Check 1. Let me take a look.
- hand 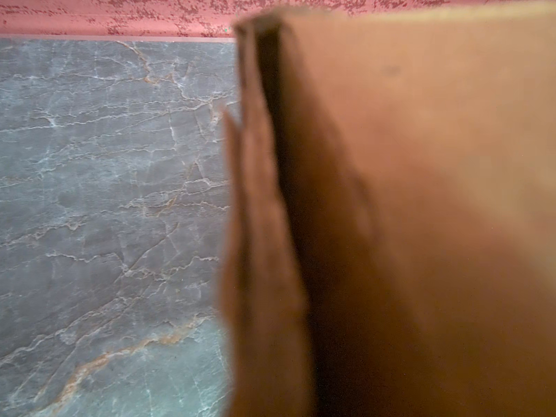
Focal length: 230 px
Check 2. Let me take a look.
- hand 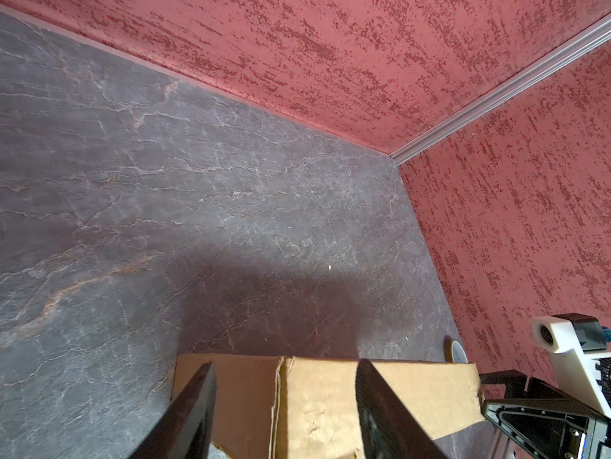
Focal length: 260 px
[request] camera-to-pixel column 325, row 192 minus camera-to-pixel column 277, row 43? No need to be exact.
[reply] Pixel column 325, row 192 is 13 centimetres farther back.
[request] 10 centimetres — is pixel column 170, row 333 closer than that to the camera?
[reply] nope
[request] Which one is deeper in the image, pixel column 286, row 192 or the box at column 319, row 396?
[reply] The more distant is pixel column 286, row 192.
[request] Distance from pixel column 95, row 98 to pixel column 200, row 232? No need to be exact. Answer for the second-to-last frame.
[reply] Roughly 16 centimetres.
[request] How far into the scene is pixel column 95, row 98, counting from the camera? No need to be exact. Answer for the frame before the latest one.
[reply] Looks like 22 centimetres.
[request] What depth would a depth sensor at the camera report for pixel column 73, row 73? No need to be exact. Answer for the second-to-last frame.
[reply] Somewhere near 23 centimetres.
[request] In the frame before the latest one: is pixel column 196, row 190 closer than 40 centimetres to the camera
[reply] yep
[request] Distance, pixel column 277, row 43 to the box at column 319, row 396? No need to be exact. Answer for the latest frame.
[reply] I'd say 43 centimetres.
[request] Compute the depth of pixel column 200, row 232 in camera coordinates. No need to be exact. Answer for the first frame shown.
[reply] 18 centimetres from the camera.
